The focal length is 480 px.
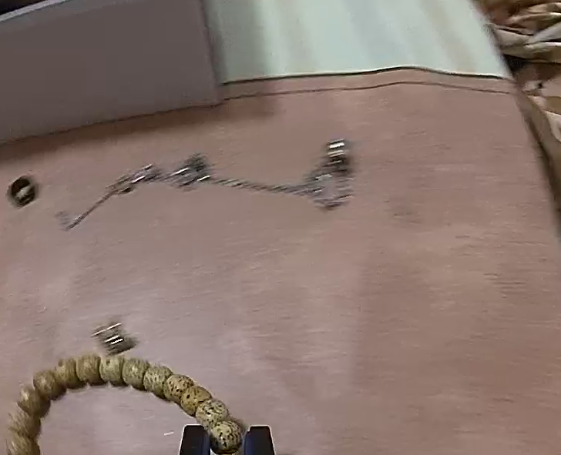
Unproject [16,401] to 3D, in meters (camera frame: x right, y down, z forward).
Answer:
(-0.094, 0.059, 0.141)

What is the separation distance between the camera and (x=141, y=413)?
0.14 meters

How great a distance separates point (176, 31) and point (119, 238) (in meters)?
0.08

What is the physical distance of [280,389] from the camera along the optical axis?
14.5 centimetres

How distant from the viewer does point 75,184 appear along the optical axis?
0.618ft

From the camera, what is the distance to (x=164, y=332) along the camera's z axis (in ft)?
0.51

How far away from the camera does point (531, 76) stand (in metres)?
0.61

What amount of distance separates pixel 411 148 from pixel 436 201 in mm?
27

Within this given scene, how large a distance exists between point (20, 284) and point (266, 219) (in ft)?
0.33

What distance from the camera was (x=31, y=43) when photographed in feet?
0.52

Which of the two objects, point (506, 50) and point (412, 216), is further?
point (506, 50)

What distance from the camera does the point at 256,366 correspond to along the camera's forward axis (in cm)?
14.9

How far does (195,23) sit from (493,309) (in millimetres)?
151

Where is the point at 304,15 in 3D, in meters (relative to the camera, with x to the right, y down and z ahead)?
(0.016, -0.118, 0.243)

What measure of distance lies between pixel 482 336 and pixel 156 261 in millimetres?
120

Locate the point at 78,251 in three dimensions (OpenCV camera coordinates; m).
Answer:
(-0.078, 0.007, 0.172)

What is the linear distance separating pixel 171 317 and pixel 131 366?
0.072 ft

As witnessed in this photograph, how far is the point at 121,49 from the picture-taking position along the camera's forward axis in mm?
172

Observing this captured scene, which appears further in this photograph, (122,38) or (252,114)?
(252,114)

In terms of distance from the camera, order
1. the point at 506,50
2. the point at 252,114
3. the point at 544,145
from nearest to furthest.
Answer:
the point at 252,114, the point at 544,145, the point at 506,50

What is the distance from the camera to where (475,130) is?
201mm

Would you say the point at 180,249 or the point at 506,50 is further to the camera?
the point at 506,50

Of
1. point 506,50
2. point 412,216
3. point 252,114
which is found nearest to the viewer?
point 412,216
